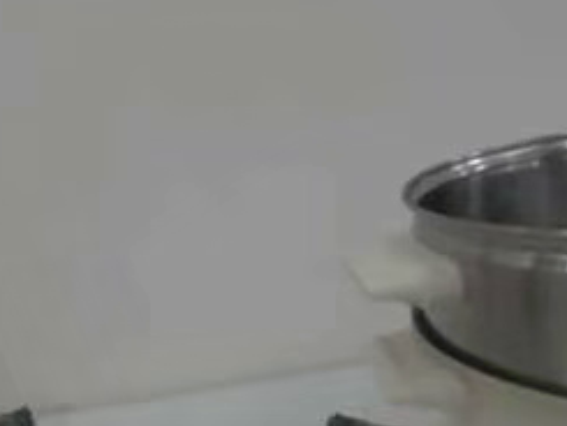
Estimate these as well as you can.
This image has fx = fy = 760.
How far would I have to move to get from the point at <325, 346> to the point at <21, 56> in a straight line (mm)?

400

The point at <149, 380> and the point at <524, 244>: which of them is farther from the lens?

point at <149, 380>

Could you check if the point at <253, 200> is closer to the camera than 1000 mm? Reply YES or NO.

YES

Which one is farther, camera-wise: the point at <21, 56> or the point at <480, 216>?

point at <21, 56>

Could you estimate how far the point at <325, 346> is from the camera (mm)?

758

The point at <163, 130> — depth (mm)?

706

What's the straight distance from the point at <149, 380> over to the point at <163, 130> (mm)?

246

